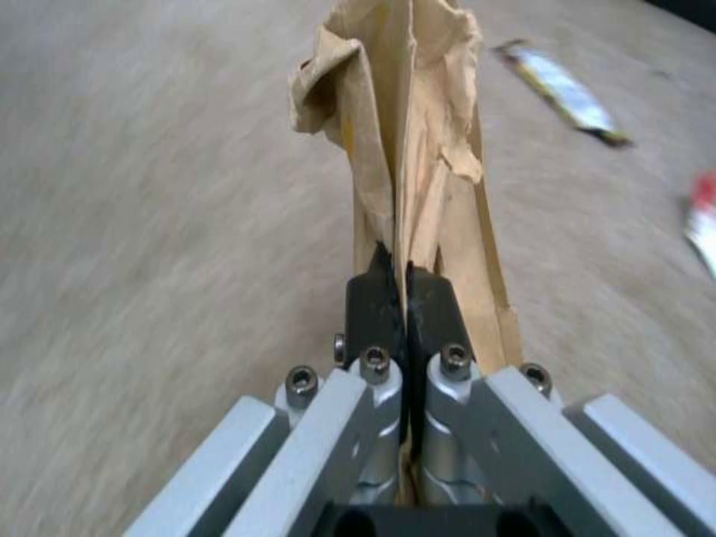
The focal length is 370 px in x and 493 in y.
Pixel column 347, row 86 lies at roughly 0.133 m from the camera.
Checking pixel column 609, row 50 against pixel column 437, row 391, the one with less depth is pixel column 437, row 391.
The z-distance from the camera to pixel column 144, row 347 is 0.222 m.
